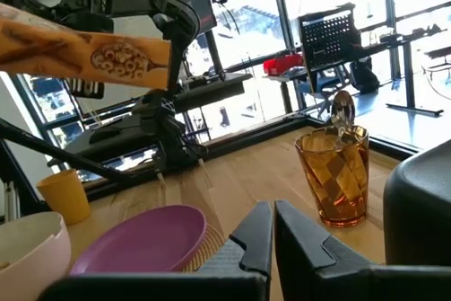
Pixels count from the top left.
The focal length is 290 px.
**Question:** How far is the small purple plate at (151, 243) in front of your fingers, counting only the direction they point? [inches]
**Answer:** 11.0 inches.

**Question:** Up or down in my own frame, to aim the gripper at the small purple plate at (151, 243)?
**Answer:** Down.

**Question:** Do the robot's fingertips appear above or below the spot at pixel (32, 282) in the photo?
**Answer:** Above.

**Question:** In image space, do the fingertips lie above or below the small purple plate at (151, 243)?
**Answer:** Above.

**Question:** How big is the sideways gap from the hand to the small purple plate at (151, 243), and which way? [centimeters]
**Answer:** 15.5 centimeters to the left.

